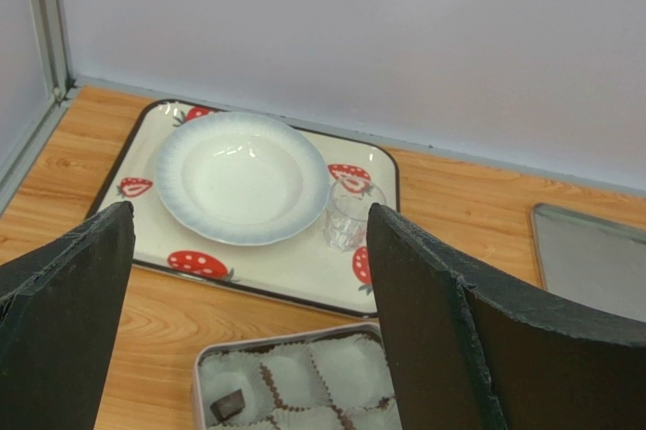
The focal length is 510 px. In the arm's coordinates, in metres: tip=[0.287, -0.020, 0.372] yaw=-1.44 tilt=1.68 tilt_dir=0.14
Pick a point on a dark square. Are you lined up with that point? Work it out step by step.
Dark square: pixel (228, 405)
Spot straight below the gripper: below the image
Error right in the image ≈ 0.026 m
Error up in the image ≈ 0.068 m
Image right, in the arm's axes = (cos(yaw), sin(yaw)) = (cos(-1.44), sin(-1.44)) = (0.130, -0.991)
Image up, in the arm's axes = (-sin(yaw), cos(yaw)) = (0.991, 0.130)
Move = error right × image right + error up × image up = 0.026 × (0.130, -0.991) + 0.068 × (0.991, 0.130) = (0.071, -0.017) m
Goal = tip + move = (0.287, -0.020) + (0.071, -0.017) = (0.358, -0.037) m
Distance to move = √(0.071² + (-0.017)²) = 0.073 m
Lined up (within 0.02 m)? 0.073 ≥ 0.02, so no
